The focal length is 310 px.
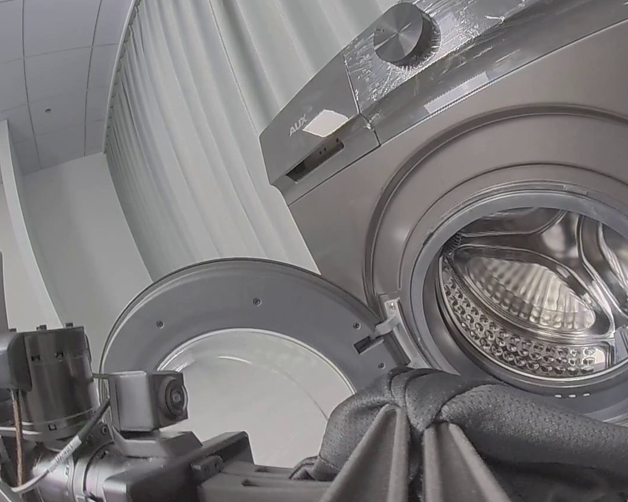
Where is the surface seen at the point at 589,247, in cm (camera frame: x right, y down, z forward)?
(47.5, -0.3, 39.2)

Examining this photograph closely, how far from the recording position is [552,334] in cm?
47.5

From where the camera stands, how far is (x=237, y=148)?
4.685 feet

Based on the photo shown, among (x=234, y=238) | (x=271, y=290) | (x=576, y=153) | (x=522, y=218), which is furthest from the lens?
(x=234, y=238)

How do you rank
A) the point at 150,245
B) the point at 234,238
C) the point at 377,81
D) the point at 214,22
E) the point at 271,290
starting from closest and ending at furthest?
1. the point at 377,81
2. the point at 271,290
3. the point at 214,22
4. the point at 234,238
5. the point at 150,245

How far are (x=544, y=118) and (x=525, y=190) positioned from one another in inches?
2.61

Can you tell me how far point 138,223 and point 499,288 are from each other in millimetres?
3320

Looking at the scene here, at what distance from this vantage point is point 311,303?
39.0cm

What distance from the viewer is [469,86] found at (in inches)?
8.66

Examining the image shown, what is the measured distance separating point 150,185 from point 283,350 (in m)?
2.506

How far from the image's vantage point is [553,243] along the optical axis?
0.444 meters

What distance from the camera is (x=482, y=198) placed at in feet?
0.855

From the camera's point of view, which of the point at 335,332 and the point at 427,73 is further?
the point at 335,332

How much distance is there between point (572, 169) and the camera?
18.9 centimetres

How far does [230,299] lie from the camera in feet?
1.272

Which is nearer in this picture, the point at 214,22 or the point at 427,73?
the point at 427,73

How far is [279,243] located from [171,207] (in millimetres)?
1242

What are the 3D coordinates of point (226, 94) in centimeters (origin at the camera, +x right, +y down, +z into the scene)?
(-43.4, -70.8, 135.6)

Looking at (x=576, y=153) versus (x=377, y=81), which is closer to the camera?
(x=576, y=153)

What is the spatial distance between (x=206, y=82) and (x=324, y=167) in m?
1.403

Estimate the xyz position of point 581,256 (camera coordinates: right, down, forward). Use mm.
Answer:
(470, 13, 408)

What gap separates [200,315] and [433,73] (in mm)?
374

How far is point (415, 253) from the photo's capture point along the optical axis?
1.143ft
